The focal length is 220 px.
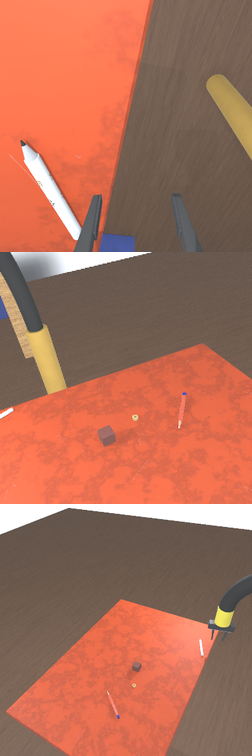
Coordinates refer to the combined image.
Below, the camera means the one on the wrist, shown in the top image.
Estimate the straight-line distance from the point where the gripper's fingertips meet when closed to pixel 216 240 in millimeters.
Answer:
1896

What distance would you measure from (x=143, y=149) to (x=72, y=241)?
3.238 feet

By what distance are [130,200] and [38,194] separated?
1.331 meters

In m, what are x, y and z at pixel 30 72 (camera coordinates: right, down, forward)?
(-0.052, -0.029, 0.124)

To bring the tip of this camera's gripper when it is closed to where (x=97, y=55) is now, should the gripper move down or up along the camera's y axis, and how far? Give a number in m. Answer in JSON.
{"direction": "up", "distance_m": 0.079}

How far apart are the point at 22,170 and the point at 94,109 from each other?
77 millimetres

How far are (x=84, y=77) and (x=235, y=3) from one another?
2.942 ft

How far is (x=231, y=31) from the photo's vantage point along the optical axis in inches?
33.47

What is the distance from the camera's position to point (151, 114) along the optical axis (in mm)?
1073

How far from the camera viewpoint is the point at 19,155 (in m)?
0.159

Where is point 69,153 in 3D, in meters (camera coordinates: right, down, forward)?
(-0.039, 0.019, 0.156)

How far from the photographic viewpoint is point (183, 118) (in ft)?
3.543

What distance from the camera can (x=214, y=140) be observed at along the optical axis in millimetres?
1151

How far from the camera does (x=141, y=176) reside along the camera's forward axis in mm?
1313

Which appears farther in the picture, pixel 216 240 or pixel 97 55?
pixel 216 240

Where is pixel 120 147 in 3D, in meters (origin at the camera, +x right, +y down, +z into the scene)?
(-0.004, 0.015, 0.154)

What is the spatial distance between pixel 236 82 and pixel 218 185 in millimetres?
679

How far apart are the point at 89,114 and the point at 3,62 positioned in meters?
0.053

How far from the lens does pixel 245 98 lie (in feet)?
3.313

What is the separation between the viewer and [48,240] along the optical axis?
0.721ft

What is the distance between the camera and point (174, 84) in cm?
98.3
